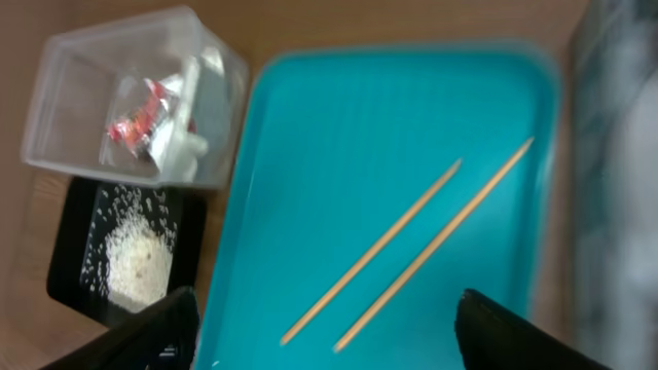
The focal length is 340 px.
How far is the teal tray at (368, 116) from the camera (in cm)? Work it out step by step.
True span ≈ 30.9 cm
Opposite edges: (228, 207), (545, 207)
Span in pixels = 545 - 228 = 317 px
Depth = focal length · true span / span in pixels = 340 · 30.9 / 317 = 33.1 cm
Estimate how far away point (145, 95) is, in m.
0.521
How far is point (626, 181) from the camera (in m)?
0.226
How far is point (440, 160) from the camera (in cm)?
29.3
